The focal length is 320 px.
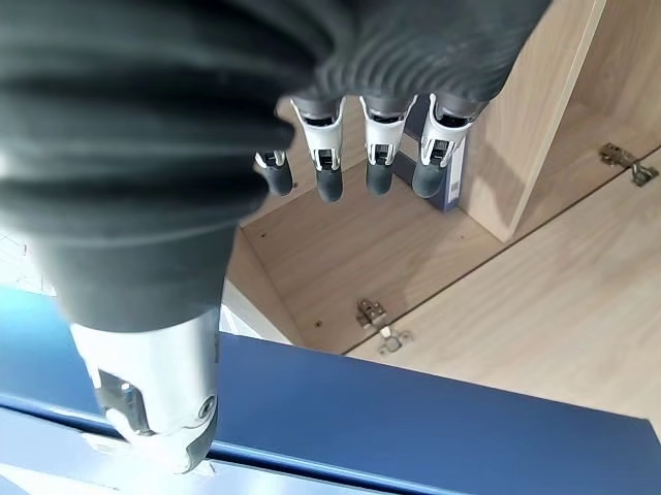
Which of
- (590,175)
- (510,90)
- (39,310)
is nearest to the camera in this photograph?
(39,310)

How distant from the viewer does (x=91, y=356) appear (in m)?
0.065

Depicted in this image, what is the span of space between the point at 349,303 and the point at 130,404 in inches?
19.39

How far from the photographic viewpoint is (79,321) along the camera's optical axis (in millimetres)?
60

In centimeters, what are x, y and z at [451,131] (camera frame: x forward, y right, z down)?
(13.8, 5.7, -5.6)

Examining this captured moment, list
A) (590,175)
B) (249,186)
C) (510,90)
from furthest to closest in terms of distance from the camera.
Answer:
(590,175) → (510,90) → (249,186)

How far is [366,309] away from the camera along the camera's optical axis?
53.7 centimetres

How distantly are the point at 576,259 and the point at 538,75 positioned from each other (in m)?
0.323

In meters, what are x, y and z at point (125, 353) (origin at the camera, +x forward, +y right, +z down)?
(0.064, -0.037, 0.018)

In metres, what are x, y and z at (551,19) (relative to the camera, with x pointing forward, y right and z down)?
(0.322, 0.236, -0.245)

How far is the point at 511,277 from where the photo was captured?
53.5cm

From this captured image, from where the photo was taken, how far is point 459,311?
524 mm

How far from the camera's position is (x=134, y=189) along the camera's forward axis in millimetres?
47

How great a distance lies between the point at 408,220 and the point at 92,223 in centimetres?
60.9

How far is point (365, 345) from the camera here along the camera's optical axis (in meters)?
0.517

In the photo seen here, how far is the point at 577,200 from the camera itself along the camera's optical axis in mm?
572

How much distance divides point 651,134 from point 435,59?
819 mm

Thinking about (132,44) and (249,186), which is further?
(249,186)

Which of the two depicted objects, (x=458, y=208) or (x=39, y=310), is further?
(x=458, y=208)

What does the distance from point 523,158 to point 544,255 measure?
19.3 centimetres

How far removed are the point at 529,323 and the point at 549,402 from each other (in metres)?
0.454

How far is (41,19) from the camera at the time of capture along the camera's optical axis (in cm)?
3.5

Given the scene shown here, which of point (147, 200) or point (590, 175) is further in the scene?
point (590, 175)
